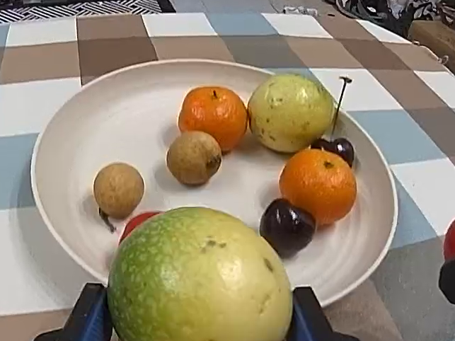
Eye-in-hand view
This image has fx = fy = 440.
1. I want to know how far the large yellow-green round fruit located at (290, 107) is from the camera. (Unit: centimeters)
Its depth is about 27.3 centimeters.
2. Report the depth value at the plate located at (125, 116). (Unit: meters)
0.307 meters or so.
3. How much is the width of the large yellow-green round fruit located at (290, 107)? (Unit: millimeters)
Around 55 millimeters, I'd say.
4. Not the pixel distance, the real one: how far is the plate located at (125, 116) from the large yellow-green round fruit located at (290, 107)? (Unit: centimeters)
Roughly 11.6 centimeters in a straight line.
